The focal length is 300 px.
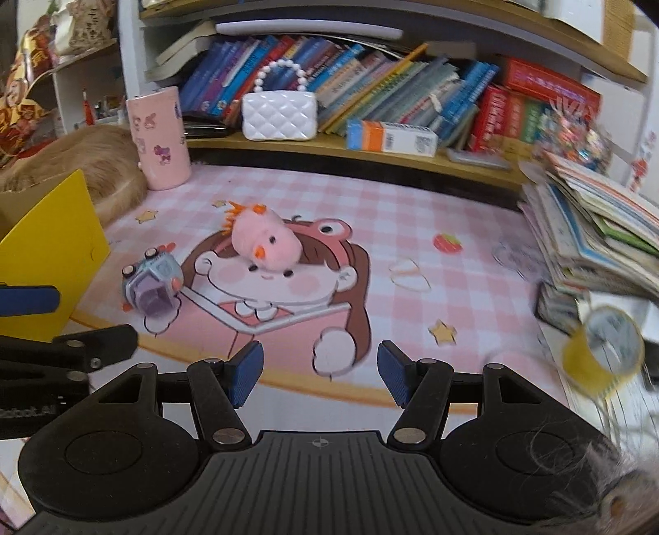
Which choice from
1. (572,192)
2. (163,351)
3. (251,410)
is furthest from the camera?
(572,192)

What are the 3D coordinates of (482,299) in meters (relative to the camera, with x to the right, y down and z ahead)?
(0.168, 0.027, 0.283)

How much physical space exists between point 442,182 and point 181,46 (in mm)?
549

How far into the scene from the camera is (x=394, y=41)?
1.338 ft

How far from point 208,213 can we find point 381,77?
13.89 inches

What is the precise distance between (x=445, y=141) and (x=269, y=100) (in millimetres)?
313

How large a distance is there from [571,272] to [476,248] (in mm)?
129

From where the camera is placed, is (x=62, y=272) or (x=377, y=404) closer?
(x=377, y=404)

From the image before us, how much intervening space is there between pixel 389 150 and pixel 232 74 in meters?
0.333

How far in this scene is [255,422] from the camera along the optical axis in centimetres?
19.3

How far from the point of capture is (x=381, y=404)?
0.206m

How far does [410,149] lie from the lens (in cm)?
45.7

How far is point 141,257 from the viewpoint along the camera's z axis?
0.323 meters

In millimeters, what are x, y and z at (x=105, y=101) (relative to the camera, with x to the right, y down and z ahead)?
(-643, -520, 651)

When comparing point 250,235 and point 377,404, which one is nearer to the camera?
point 377,404

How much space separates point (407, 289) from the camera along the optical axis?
29.3 cm

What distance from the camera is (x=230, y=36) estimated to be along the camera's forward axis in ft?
1.459

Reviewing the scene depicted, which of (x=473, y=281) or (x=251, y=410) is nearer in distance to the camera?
(x=251, y=410)

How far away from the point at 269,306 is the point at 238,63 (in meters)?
0.477

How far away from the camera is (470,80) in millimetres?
401

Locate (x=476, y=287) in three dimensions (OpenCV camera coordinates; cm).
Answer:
(16.8, 1.6, 29.6)

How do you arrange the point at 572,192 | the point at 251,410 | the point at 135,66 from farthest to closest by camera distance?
the point at 135,66 > the point at 572,192 > the point at 251,410

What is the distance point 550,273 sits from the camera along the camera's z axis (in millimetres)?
306
